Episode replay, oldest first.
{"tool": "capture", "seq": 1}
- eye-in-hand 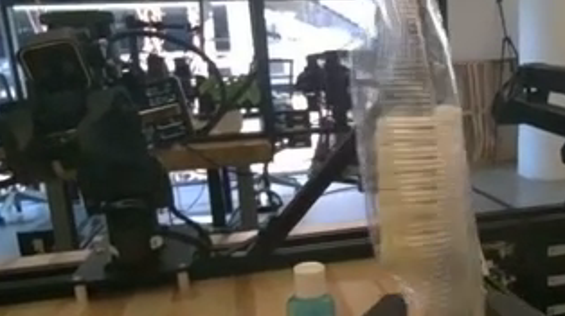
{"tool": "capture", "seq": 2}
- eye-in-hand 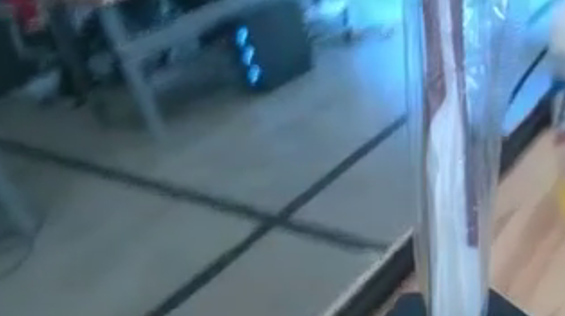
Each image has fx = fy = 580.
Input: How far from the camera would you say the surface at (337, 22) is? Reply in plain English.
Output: That's 4.628 meters.
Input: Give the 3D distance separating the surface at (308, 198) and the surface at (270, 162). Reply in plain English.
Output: Roughly 0.494 meters in a straight line.
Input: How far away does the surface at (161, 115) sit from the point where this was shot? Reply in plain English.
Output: It's roughly 3.974 meters from the lens.
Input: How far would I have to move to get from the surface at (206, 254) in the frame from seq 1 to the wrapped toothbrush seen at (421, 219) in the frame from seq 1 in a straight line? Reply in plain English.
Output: Around 0.631 meters.
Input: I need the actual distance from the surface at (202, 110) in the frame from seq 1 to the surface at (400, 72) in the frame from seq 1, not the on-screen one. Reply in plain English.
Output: I'd say 2.132 meters.
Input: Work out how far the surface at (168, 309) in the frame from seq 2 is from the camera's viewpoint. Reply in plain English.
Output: That's 2.108 meters.
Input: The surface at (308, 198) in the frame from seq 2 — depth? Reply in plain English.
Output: Depth: 2.528 meters.
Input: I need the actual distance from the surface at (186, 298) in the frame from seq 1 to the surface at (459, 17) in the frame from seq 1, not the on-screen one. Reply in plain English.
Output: Looks like 4.533 meters.
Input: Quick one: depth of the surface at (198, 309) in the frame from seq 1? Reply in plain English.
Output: 0.606 meters from the camera.
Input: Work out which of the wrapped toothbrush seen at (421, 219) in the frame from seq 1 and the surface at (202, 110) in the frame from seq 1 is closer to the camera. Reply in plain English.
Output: Closer: the wrapped toothbrush seen at (421, 219) in the frame from seq 1
